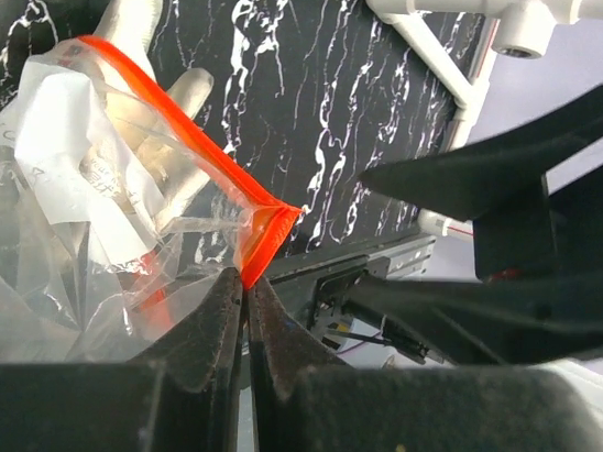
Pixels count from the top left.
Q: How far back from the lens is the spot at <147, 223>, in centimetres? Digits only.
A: 16.9
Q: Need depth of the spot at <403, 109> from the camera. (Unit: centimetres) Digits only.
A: 60.4
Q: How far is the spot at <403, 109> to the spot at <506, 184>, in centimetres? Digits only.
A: 36.8
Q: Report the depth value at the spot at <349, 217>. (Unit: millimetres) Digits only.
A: 584
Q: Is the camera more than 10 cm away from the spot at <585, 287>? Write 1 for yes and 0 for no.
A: 1
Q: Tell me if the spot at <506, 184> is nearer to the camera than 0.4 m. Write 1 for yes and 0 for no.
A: 1
